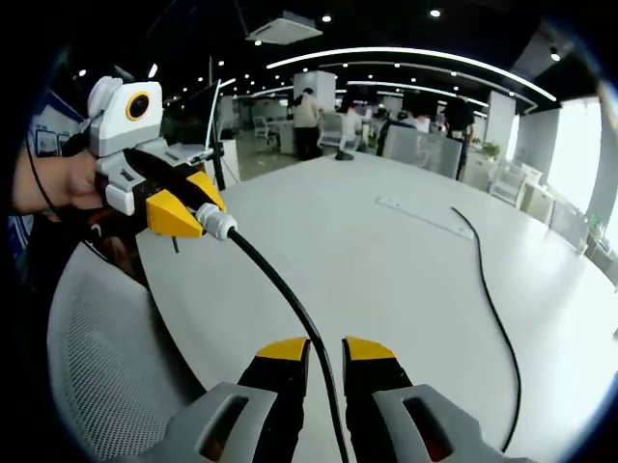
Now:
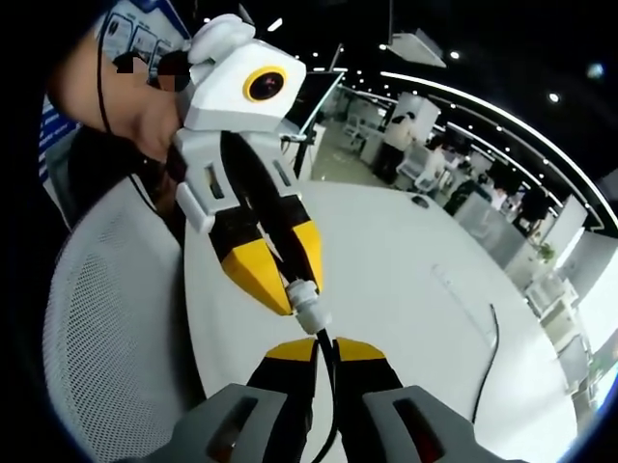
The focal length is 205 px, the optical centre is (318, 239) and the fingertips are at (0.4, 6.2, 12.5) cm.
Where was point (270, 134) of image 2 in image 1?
[156, 139]
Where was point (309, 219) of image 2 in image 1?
[199, 172]
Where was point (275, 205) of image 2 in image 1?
[171, 173]
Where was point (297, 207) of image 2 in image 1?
[188, 167]
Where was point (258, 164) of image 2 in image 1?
[153, 157]
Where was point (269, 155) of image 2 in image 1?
[159, 150]
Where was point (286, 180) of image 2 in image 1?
[175, 157]
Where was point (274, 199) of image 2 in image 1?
[169, 170]
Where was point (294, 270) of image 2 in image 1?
[196, 204]
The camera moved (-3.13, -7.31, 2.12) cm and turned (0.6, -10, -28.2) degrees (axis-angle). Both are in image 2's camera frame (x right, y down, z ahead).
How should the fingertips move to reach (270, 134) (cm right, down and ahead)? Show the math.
In image 1: (156, 139)
Lens distortion: too large to triangulate
Depth ≈ 14.8 cm
Right of the camera ≈ -3.9 cm
Down from the camera ≈ -8.6 cm
Offset = (right, down, depth) − fingertips = (-3.9, -8.6, 14.8) − (0.4, 6.2, 12.5) = (-4.3, -14.8, 2.3) cm
Would the fingertips close on that exact spot? no
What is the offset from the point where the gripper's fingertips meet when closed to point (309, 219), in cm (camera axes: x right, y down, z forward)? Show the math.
In image 1: (199, 172)
Lens distortion: too large to triangulate
Depth ≈ 14.1 cm
Right of the camera = (x − centre x) × depth / focal length = (309 − 318) × 14.1 / 205 = -0.6 cm
Down from the camera = (y − centre y) × depth / focal length = (219 − 239) × 14.1 / 205 = -1.4 cm
Offset = (right, down, depth) − fingertips = (-0.6, -1.4, 14.1) − (0.4, 6.2, 12.5) = (-1.0, -7.6, 1.6) cm
Would the fingertips close on that exact spot? no
